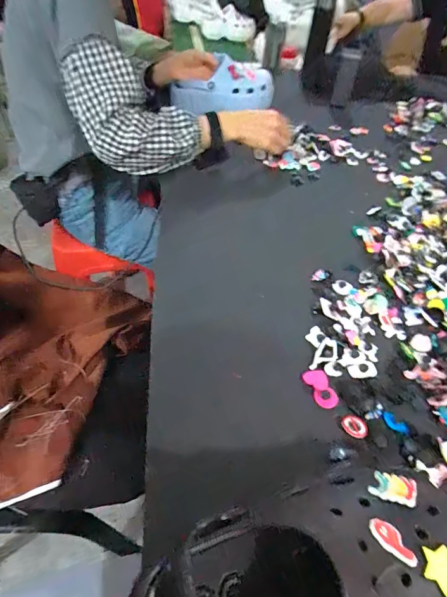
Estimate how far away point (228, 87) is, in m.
0.827
